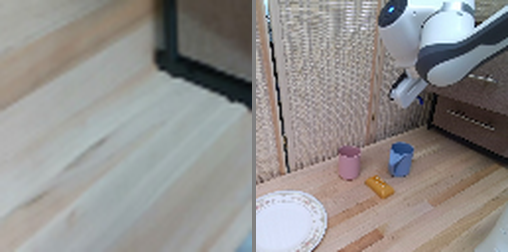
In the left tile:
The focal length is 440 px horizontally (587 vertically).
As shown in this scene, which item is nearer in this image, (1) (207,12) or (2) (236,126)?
(1) (207,12)

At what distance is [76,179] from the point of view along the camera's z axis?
48.6 centimetres

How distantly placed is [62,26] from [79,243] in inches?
7.37

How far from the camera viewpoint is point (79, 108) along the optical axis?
47.3 cm

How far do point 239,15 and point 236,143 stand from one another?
0.29 metres

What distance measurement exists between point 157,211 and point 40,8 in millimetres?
277

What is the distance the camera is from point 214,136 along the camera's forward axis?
668mm

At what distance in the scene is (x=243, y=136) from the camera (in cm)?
72.8

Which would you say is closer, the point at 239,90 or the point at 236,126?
the point at 239,90

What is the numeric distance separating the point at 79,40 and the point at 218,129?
0.966ft

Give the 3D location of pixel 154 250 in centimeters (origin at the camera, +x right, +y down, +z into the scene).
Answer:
(3.9, 12.9, 60.7)

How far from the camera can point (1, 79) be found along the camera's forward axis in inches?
15.91

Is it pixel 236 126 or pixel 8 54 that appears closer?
pixel 8 54

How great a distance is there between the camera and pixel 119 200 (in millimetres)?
541

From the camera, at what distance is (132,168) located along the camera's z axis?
1.799ft

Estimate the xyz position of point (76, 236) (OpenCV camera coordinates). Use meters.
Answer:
(-0.056, 0.093, 0.501)

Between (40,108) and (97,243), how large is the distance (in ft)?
0.51

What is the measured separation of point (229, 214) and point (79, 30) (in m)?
0.40

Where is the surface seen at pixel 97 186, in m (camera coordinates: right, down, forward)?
(-0.033, 0.053, 0.511)

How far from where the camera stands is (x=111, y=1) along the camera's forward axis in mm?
479

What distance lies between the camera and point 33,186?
0.45 metres
